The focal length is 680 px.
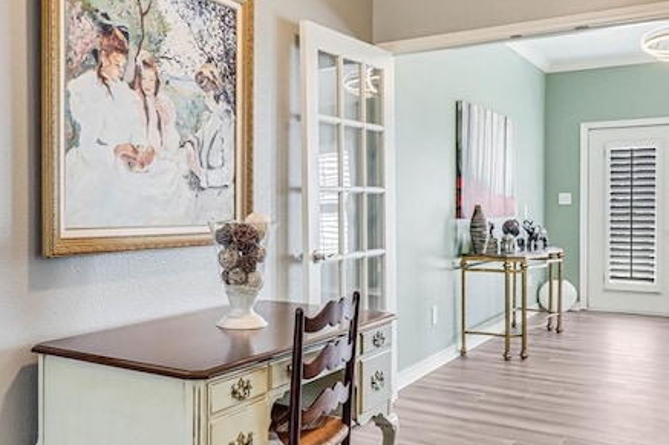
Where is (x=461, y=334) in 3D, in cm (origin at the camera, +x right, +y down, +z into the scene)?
(96, 85, 525)

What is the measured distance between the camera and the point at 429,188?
15.8 feet

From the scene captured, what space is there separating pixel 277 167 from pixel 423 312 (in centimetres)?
209

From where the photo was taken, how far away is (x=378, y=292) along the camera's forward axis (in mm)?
3579

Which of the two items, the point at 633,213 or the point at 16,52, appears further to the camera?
the point at 633,213

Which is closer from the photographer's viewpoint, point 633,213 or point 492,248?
point 492,248

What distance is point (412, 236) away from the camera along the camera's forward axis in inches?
180

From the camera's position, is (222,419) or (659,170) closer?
(222,419)

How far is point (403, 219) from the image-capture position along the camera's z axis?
443cm

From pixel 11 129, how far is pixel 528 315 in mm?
5985

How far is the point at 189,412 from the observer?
5.14ft

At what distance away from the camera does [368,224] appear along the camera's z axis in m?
3.53

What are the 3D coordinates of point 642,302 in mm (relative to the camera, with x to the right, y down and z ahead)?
(3118, 810, 7183)

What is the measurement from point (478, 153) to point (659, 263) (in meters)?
2.76

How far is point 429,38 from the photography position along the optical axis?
3636mm

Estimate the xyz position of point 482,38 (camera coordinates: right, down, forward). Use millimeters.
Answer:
(745, -929, 3488)

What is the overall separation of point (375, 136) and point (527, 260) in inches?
91.7

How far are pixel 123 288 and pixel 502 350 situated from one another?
152 inches

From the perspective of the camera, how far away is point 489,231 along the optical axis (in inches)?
221

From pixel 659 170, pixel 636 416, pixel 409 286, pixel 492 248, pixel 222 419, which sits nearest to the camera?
pixel 222 419

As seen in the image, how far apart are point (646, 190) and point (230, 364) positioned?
653cm

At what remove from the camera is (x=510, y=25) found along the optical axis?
3420 millimetres

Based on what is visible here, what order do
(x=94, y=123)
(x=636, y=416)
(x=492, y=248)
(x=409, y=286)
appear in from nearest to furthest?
(x=94, y=123), (x=636, y=416), (x=409, y=286), (x=492, y=248)
